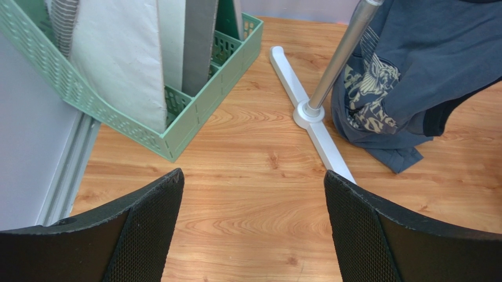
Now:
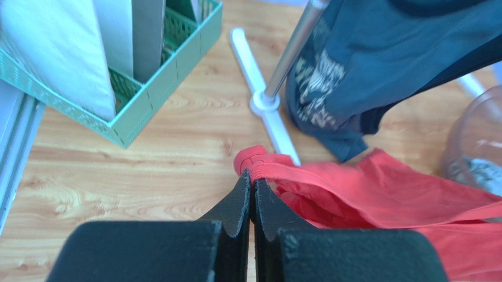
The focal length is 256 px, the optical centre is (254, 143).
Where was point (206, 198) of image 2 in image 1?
[254, 212]
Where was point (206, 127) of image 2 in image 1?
[251, 140]
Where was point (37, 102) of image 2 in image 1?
[92, 120]
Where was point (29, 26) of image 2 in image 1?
[96, 46]
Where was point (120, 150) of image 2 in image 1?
[168, 164]
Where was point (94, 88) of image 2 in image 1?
[149, 102]
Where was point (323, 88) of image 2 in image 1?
[377, 91]
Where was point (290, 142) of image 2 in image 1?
[338, 153]
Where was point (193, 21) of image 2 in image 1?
[237, 38]
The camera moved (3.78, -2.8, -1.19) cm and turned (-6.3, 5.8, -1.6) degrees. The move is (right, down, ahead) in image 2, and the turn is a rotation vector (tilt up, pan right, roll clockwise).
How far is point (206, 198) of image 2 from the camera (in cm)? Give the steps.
Same point in image 1: (254, 212)
Lens distortion: small
Corrected for the turn = (254, 212) rotated by (6.3, -5.8, 1.6) degrees = (227, 182)
Shift in x = 227 - 206 = 21 px
Pixels from centre = 227 - 254 = -27 px
Depth = (focal length * move right - pixels from centre * move ahead) / shift = (256 * 3.78 - (-27) * (-1.19)) / 21 = (967.68 - 32.13) / 21 = 935.55 / 21 = 44.5 cm
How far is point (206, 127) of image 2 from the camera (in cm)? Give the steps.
Same point in image 1: (251, 140)
Lens distortion: small
Corrected for the turn = (251, 140) rotated by (6.3, -5.8, 1.6) degrees = (225, 111)
Shift in x = 225 - 206 = 19 px
Pixels from centre = 225 - 254 = -29 px
Depth = (focal length * move right - pixels from centre * move ahead) / shift = (256 * 3.78 - (-29) * (-1.19)) / 19 = (967.68 - 34.51) / 19 = 933.17 / 19 = 49.1 cm
